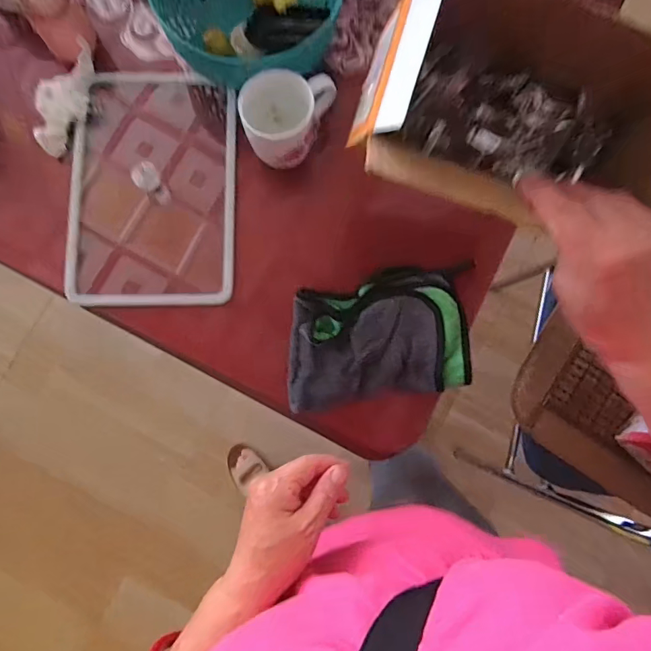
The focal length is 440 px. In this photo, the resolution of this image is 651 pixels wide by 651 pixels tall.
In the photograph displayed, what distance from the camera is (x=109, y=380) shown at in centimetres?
130.1

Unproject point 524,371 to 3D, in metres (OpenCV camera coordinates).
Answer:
(0.391, 0.090, 0.867)

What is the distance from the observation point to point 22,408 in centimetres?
128.9

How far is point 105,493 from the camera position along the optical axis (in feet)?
4.29

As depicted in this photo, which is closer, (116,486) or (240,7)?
(240,7)

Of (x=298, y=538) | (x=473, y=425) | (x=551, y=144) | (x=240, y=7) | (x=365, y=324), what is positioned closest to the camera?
(x=298, y=538)

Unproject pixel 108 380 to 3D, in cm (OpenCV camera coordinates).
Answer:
(-64.3, 16.3, 130.0)

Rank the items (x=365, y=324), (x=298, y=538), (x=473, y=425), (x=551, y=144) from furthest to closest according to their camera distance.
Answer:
1. (x=473, y=425)
2. (x=365, y=324)
3. (x=551, y=144)
4. (x=298, y=538)

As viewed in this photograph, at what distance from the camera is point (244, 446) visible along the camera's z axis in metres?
1.25

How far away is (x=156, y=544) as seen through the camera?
1288mm

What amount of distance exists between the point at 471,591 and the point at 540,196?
237 mm

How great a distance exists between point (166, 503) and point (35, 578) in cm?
44.6

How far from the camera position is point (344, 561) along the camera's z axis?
1.173 feet

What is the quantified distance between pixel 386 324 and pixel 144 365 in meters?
1.01

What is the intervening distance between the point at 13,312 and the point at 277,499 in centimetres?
128.1

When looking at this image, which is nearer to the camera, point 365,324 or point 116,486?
point 365,324

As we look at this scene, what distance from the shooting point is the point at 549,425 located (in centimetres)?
82.7

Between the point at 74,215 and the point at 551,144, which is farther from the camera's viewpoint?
the point at 74,215

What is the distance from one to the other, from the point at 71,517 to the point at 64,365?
1.486 ft

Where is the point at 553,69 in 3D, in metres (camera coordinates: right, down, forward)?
(0.173, -0.194, 0.335)

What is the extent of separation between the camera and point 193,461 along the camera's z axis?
1299 mm

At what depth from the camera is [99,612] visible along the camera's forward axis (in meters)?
1.28

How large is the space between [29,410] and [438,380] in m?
1.29
